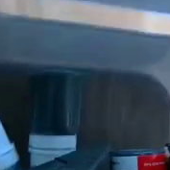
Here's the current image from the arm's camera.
Input: Find the depth of the dark-capped bottle @ (54,115). Measure in centimeters. Just the number.
Output: 11.0
Input: If I'm looking through this camera, how far away is the spot at pixel (97,21)? Measure in centimeters. Just the number.
Output: 13.8
Input: Depth estimate for the spot at pixel (20,71), please. Measure in centimeters. Just the number.
Output: 12.7
